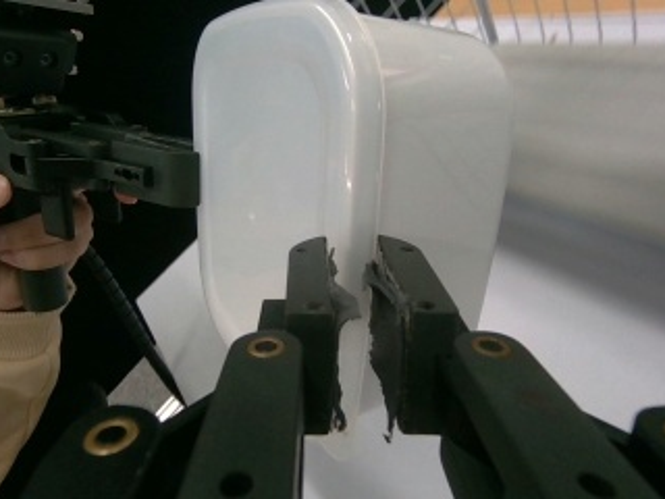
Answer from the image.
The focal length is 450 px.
Query: Given the spot at [375, 287] and the spot at [52, 206], return the one closer to the camera.
Result: the spot at [375, 287]
Query: So how far away from us is the container located at [341, 146] in this picture, in metres?
Result: 0.108 m
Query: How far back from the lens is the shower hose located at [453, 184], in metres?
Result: I can't find the shower hose in this picture.
